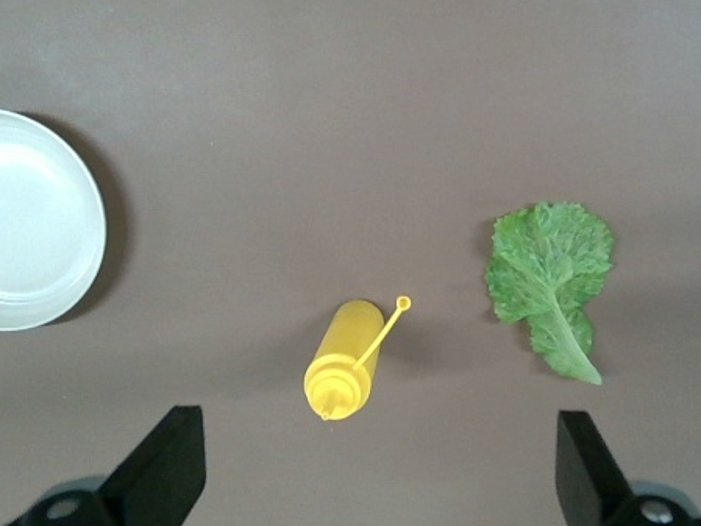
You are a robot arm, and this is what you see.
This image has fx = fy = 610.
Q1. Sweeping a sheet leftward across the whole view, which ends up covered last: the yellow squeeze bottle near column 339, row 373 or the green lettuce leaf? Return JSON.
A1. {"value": "the yellow squeeze bottle"}

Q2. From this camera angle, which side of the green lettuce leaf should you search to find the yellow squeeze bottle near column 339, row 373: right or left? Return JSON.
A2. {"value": "left"}

